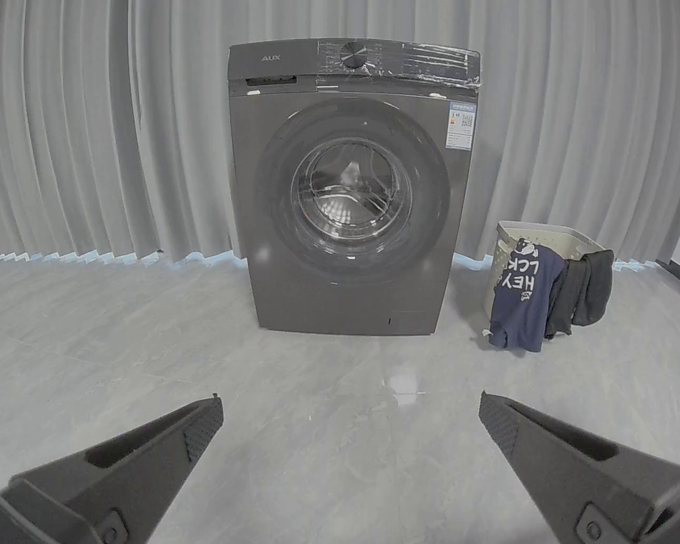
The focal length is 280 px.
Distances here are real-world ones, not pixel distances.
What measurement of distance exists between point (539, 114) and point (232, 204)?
148.3cm

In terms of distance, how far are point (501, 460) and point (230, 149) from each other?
1.415 m

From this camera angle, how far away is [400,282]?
0.791m

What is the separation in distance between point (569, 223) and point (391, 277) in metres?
1.253

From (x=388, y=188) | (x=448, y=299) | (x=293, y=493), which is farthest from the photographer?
(x=448, y=299)

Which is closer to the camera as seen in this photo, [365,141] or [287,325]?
[365,141]

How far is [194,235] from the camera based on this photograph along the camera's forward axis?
1.347m

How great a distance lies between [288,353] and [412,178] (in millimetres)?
626

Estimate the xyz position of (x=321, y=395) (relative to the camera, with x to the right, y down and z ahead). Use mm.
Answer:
(-52, 335, 714)

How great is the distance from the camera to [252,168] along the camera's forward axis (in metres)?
0.646

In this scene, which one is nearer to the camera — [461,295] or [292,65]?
[292,65]

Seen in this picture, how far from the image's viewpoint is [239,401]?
685mm

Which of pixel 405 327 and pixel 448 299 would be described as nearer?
pixel 405 327

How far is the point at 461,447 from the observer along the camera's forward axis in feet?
1.850

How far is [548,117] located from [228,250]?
171.4 cm

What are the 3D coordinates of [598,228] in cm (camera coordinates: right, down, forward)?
(152.5, -24.5, 123.5)

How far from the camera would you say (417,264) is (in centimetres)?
74.8

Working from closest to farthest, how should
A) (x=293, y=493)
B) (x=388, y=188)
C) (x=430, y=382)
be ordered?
(x=293, y=493) < (x=388, y=188) < (x=430, y=382)

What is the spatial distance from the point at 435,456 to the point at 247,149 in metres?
0.862

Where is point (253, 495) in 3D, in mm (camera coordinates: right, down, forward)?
(-184, 473, 475)

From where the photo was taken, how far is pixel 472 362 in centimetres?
79.8

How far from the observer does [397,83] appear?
52.7cm

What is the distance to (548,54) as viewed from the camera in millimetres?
808
